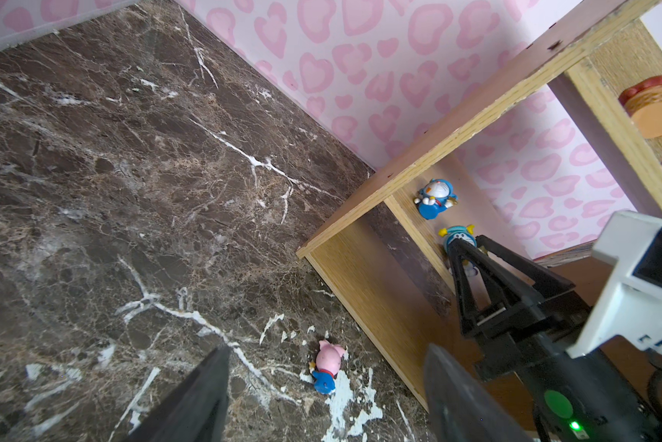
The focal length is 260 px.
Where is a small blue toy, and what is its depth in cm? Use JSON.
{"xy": [435, 200], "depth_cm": 26.6}
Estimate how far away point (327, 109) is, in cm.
56.9
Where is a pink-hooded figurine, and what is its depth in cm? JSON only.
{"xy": [330, 352], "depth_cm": 30.9}
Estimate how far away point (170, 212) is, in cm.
28.9
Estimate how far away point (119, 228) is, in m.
0.254
